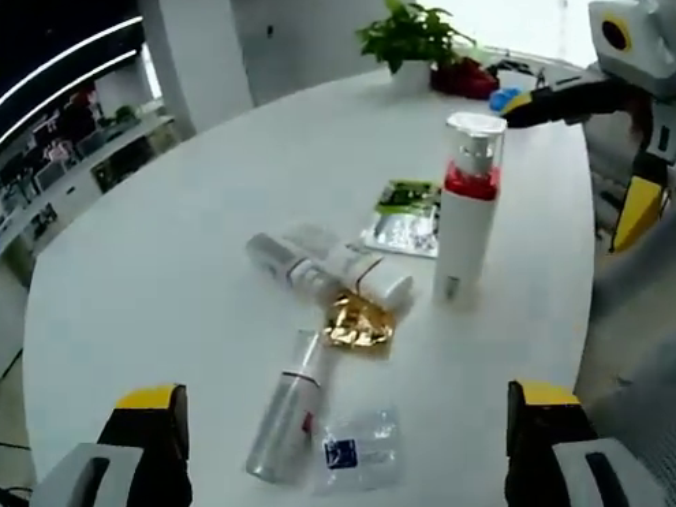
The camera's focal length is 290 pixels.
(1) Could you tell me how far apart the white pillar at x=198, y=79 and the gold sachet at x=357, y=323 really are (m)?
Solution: About 2.700m.
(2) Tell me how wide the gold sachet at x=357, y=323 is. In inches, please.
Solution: About 2.5in.
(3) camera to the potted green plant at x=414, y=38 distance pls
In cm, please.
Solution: About 66.5cm.
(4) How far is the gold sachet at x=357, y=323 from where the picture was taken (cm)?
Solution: About 25.2cm.
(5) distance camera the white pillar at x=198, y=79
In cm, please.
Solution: About 196.3cm.
